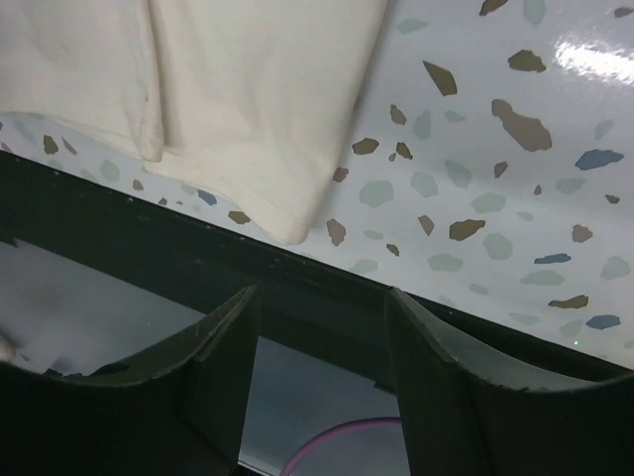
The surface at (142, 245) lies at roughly 0.316 m from the camera.
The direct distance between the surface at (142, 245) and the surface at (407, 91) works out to 0.246 m.
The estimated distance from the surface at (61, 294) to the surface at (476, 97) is 0.473 m.
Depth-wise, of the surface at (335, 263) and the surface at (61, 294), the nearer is the surface at (335, 263).
